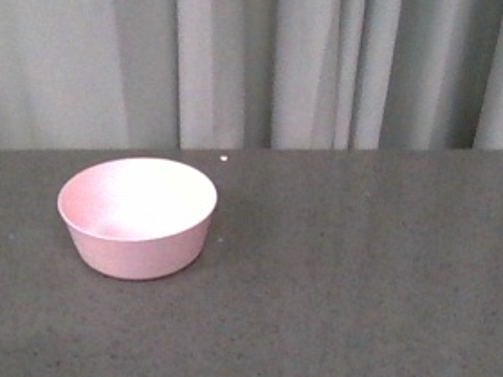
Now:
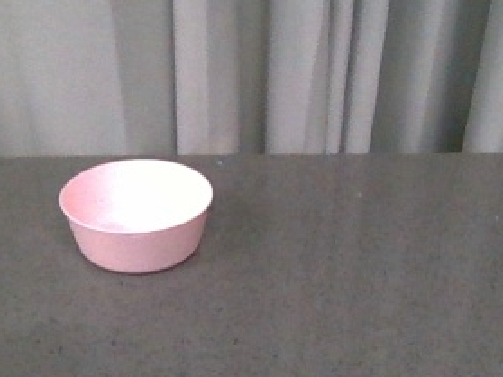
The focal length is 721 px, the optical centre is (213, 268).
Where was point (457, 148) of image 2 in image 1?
[468, 145]
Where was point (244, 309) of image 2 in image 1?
[248, 320]
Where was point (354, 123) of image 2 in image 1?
[363, 117]
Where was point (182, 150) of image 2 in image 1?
[186, 143]
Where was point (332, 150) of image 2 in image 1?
[340, 145]
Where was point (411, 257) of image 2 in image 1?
[421, 264]
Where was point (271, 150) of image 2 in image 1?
[277, 144]
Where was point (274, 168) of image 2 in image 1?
[280, 165]
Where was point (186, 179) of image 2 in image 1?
[189, 180]
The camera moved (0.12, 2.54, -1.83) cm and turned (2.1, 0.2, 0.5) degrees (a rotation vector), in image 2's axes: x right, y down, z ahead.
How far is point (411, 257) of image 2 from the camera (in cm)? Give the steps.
Same point in image 1: (421, 264)
Lens distortion: small
With the camera's turn undone = (421, 264) rotated by (-2.1, -0.2, -0.5) degrees = (418, 289)
Parallax in y = 289 - 257 = 32 px
Pixels from centre = 289 - 268 = 21 px
Depth = (focal length × move down - pixels from centre × move ahead) / parallax = (721 × 2.54 - 21 × (-1.83)) / 32 = (1831.34 - (-38.43)) / 32 = 1869.77 / 32 = 58.4 cm
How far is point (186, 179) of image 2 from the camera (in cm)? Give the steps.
Same point in image 1: (189, 180)
Lens distortion: small
With the camera's turn undone = (189, 180) rotated by (-2.1, -0.2, -0.5) degrees = (186, 207)
Parallax in y = 207 - 179 = 28 px
Pixels from centre = 207 - 268 = -61 px
Depth = (focal length × move down - pixels from centre × move ahead) / parallax = (721 × 2.54 - (-61) × (-1.83)) / 28 = (1831.34 - 111.63) / 28 = 1719.71 / 28 = 61.4 cm
